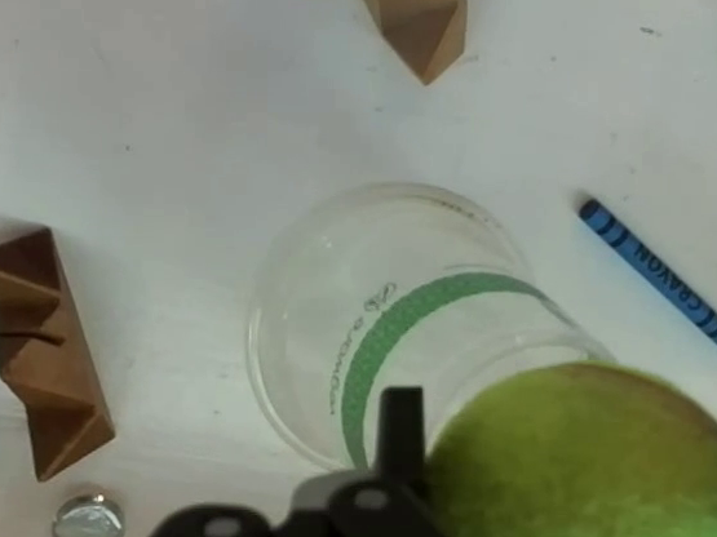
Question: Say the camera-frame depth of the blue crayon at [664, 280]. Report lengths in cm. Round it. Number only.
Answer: 31

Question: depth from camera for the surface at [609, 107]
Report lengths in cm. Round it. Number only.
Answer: 30

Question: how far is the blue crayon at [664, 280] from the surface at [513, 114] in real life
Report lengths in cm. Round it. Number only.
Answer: 8

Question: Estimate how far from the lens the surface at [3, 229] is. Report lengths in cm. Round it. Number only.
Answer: 26

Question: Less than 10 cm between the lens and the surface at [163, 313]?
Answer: no

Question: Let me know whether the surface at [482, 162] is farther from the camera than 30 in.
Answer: no

